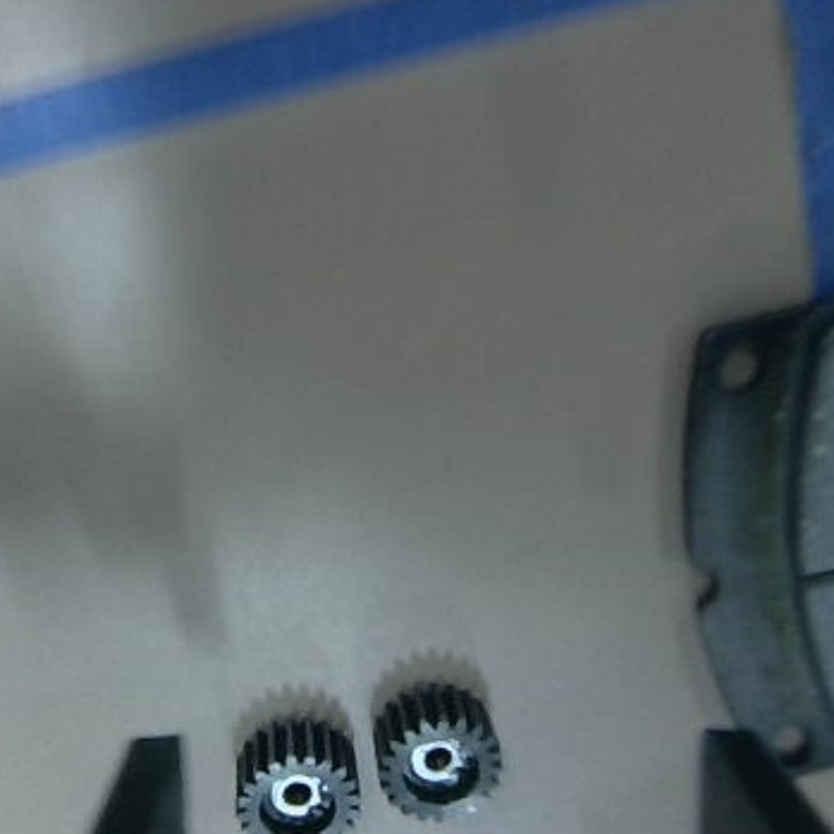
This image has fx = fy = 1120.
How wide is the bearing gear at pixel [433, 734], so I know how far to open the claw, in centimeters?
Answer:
About 2.3 centimeters.
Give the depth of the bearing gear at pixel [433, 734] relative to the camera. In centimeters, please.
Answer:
It's about 20.2 centimeters away.
